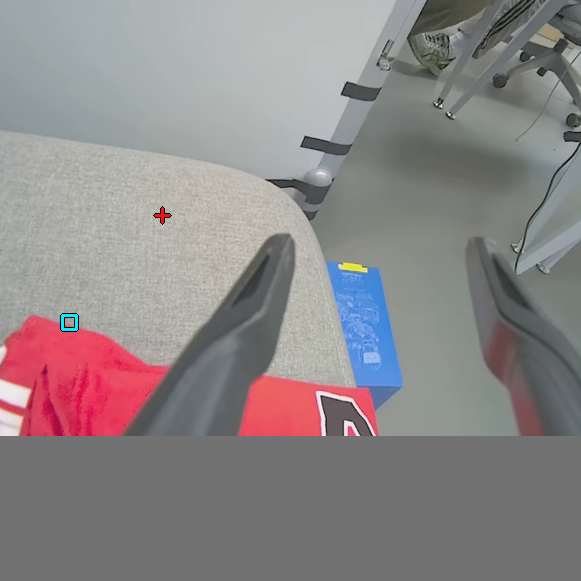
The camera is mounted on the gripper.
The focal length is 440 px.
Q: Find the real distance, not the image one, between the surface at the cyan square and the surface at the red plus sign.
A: 10.7 centimetres
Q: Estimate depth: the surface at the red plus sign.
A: 35.3 centimetres
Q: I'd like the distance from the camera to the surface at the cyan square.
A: 27.0 centimetres
